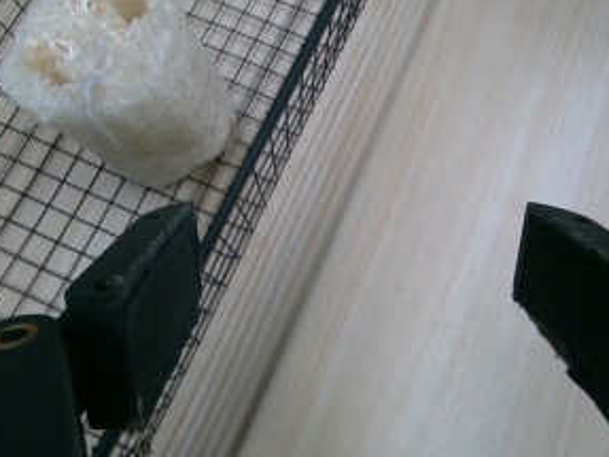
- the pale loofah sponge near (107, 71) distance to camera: 14 cm
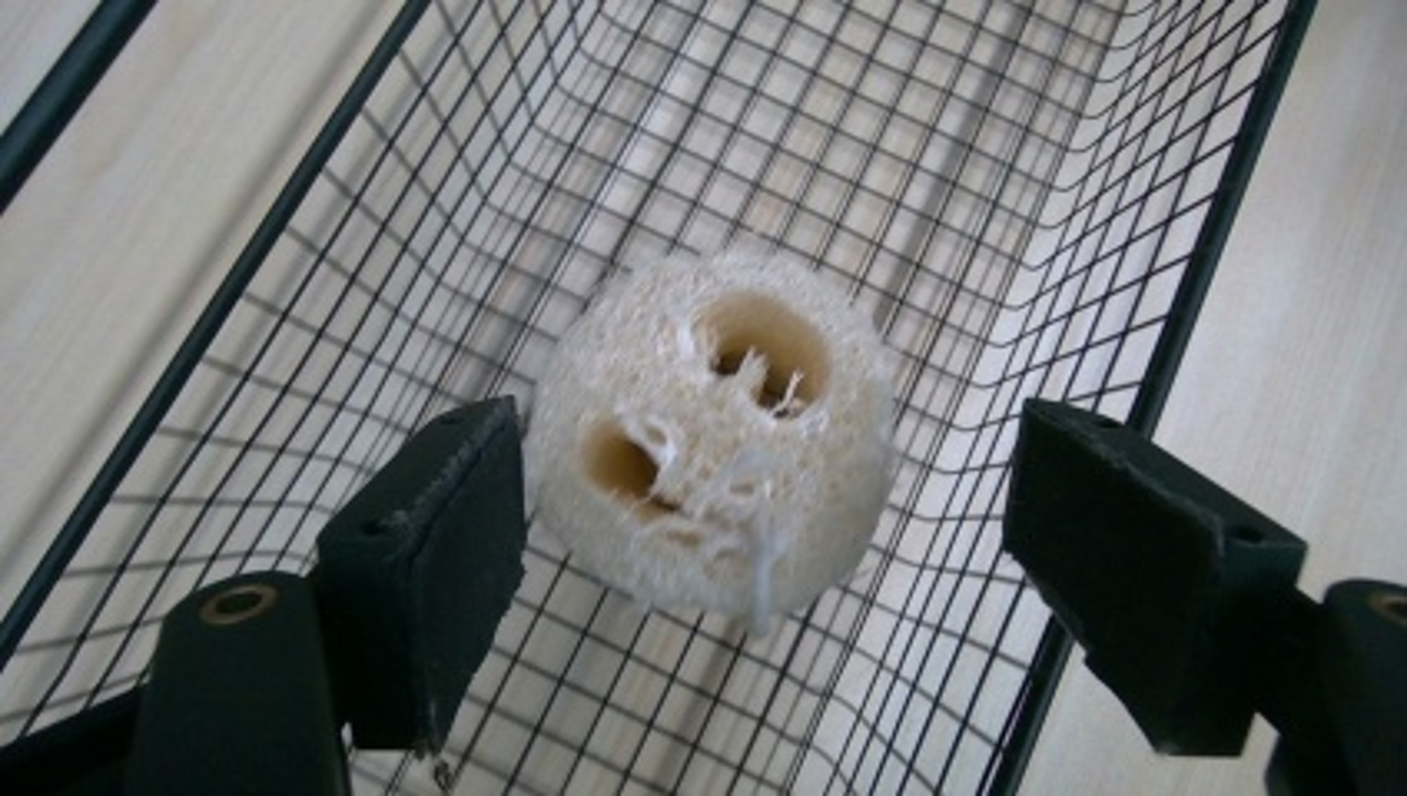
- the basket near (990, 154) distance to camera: 21 cm
